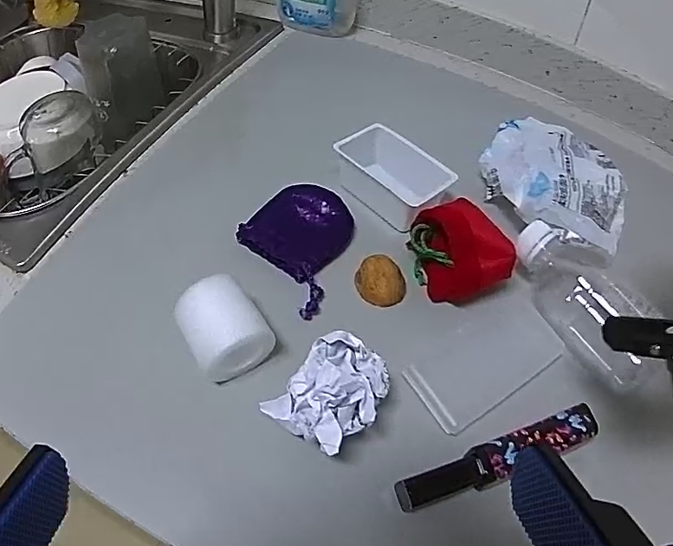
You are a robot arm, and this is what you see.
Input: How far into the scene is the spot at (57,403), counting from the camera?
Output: 10.8 inches.
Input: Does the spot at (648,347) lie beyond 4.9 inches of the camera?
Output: Yes.
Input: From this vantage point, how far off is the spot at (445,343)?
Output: 12.9 inches.
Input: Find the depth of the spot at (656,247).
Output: 16.0 inches.
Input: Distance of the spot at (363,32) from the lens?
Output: 22.2 inches.
